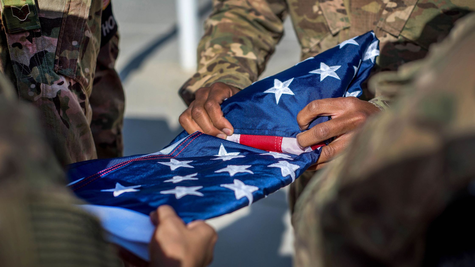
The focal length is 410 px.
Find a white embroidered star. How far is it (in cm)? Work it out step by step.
Pixel: (184, 191)
Edges: (160, 192), (202, 193)
Span in pixels = √((202 - 160)² + (193 - 192)²) = 42 px
Physical span ≈ 5.2 cm
Depth = focal length · physical span / span in pixels = 410 · 5.2 / 42 = 50.8 cm
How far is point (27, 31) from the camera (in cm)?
62.4
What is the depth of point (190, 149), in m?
0.668
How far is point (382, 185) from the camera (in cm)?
31.2
